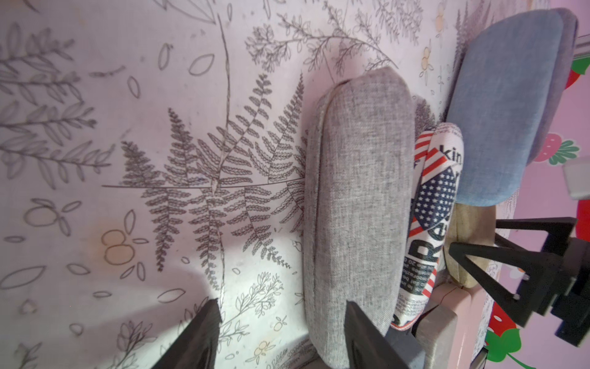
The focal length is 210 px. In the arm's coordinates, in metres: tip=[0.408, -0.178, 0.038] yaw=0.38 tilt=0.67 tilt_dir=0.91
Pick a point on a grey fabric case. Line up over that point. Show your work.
Grey fabric case: pixel (361, 129)
Spot straight below the gripper: (262, 280)
Gap right in the image ≈ 0.038 m
Gap up in the image ≈ 0.076 m
Image right, in the arm's axes = (cos(yaw), sin(yaw)) = (cos(0.38), sin(0.38)) = (0.929, 0.371)
Image up, in the arm's axes = (-sin(yaw), cos(yaw)) = (-0.371, 0.929)
Move = gap right × image right + gap up × image up = 0.038 × (0.929, 0.371) + 0.076 × (-0.371, 0.929) = (0.007, 0.085) m
Target = tip + move = (0.408, -0.178) + (0.007, 0.085) = (0.415, -0.093) m
Distance to move = √(0.007² + 0.085²) = 0.085 m
Lined up to begin with (within 0.02 m)? 0.085 ≥ 0.02, so no
